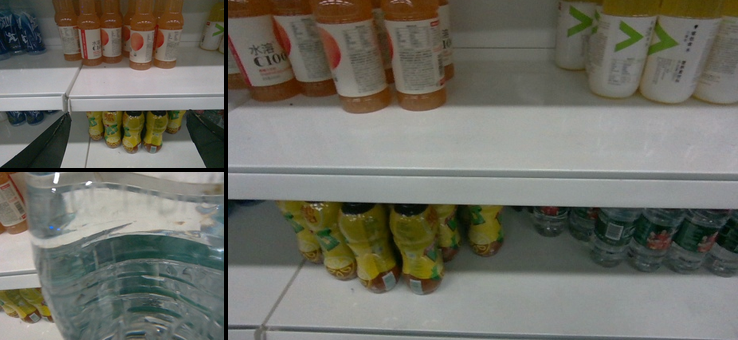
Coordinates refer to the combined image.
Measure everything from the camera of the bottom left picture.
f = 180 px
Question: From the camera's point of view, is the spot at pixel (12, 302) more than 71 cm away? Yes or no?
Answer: no

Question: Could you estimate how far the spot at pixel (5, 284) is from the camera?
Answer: 32.9 cm

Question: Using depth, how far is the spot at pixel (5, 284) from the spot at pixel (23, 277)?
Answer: 4.6 cm

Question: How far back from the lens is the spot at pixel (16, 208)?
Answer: 39.3 cm

